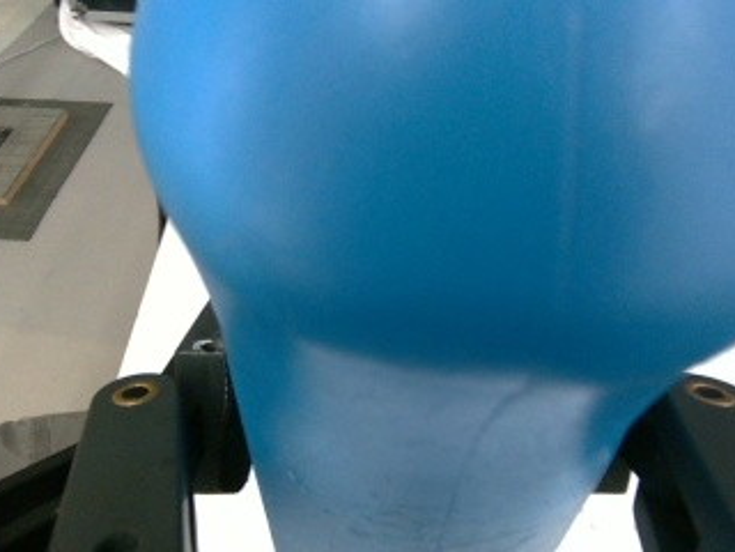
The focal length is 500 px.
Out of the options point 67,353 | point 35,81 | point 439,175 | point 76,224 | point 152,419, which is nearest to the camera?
point 439,175

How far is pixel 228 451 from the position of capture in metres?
0.077

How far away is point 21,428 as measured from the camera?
0.393 metres

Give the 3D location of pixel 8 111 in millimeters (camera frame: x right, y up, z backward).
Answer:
(-1122, 513, -1494)

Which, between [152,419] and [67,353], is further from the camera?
[67,353]

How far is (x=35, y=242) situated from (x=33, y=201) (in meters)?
0.159

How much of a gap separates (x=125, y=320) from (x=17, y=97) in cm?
105.1

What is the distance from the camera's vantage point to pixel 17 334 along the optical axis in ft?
3.427

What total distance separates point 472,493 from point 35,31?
2.415 m

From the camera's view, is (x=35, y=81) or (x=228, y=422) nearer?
(x=228, y=422)

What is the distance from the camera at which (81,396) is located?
0.968 m

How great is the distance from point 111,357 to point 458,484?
3.662ft

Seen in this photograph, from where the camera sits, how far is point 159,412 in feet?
0.224

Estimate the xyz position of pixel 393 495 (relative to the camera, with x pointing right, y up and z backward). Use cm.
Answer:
(0.3, -2.8, -6.5)

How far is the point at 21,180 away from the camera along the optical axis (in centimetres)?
132.0

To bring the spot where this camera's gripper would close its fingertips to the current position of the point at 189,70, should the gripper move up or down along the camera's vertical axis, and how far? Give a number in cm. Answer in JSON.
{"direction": "up", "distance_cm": 2.3}

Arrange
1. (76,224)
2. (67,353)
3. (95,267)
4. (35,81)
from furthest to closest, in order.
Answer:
(35,81) → (76,224) → (95,267) → (67,353)

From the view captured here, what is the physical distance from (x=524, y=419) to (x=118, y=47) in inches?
78.73

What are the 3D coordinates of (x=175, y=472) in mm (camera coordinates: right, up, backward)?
(-23, -23, -58)

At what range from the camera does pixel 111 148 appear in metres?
1.439

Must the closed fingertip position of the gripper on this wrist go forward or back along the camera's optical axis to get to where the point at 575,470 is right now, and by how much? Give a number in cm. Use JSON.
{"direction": "back", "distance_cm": 4.6}

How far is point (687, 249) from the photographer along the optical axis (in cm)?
4.1

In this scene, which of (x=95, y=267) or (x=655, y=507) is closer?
(x=655, y=507)

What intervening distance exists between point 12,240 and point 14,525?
4.690ft

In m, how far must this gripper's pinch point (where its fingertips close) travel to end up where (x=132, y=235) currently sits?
1.275

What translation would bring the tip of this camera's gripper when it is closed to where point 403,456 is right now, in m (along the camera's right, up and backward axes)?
(0.001, -0.014, 0.055)

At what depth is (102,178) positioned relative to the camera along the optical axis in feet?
4.459
